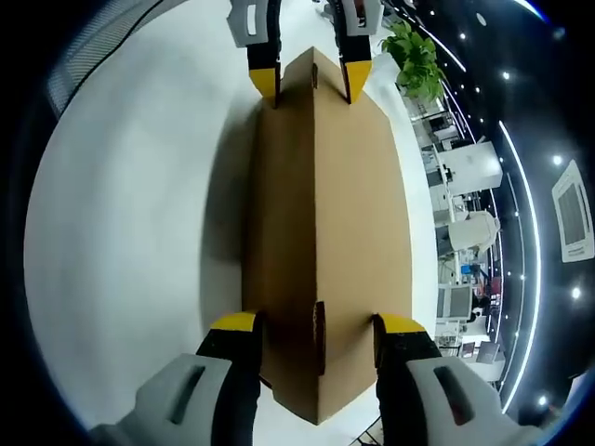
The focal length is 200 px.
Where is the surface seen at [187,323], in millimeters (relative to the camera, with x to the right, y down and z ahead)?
(-93, 73, 111)

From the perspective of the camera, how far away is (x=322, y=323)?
8.5 cm

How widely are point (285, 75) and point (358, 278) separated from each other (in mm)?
193

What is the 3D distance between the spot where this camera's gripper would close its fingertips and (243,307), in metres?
0.069

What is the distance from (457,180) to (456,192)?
361mm

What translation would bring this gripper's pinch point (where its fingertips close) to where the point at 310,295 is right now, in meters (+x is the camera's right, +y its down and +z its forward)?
(-0.012, -0.023, -0.040)

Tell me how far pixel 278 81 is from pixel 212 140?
77 mm

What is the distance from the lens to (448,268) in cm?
234.3

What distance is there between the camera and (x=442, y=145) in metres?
4.724

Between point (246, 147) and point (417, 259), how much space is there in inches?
21.61

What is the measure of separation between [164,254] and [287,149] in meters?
0.115

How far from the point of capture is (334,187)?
0.354 ft

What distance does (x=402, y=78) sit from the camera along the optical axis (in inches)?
20.66

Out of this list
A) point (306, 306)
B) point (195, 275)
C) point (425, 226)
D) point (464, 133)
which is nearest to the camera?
point (306, 306)

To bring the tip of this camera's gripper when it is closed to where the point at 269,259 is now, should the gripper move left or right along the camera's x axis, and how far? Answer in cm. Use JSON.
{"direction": "left", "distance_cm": 3.7}

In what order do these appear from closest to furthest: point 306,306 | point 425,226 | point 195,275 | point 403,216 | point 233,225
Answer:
point 306,306 → point 195,275 → point 233,225 → point 403,216 → point 425,226

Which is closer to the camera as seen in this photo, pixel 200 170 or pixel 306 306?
pixel 306 306

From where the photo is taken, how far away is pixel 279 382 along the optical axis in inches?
3.58

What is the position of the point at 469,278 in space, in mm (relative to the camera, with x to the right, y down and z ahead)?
(4709, 1535, 4268)

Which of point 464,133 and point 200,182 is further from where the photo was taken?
point 464,133

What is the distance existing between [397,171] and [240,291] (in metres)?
0.196

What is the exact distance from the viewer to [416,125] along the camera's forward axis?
462.9 cm

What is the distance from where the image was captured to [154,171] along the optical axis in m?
0.109

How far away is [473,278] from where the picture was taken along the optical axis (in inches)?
168.67

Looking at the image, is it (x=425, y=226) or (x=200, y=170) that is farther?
(x=425, y=226)

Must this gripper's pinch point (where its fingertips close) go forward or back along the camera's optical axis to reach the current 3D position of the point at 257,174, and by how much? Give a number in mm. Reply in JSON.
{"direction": "forward", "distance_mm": 23}

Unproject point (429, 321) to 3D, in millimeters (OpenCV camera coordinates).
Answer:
(473, 384, 617)
